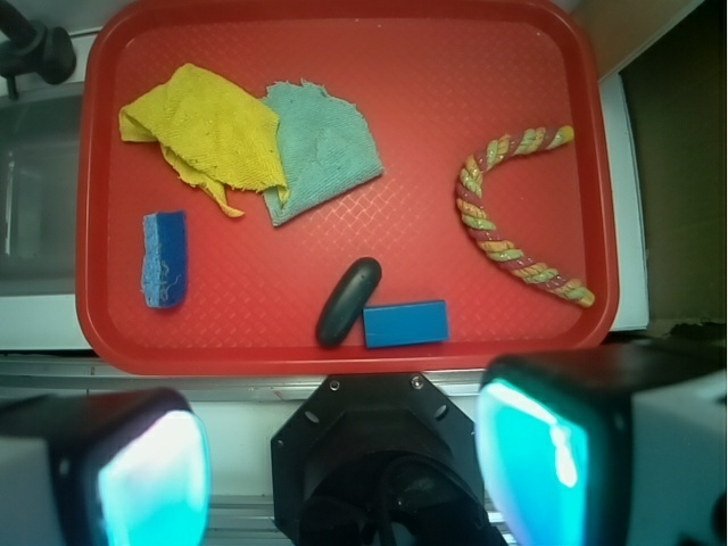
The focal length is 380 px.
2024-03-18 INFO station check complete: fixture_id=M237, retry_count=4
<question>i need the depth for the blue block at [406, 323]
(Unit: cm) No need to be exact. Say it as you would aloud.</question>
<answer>Twenty-six centimetres</answer>
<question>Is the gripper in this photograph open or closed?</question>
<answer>The gripper is open.</answer>
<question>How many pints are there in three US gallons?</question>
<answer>There are 24 US pints in three US gallons.</answer>
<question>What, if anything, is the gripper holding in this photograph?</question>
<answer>Nothing at all.</answer>
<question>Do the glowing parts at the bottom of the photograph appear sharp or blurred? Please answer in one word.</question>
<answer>Blurred</answer>
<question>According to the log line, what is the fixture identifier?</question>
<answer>M237</answer>
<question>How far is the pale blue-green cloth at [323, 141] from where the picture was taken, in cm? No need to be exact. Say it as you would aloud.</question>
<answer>Twenty-eight centimetres</answer>
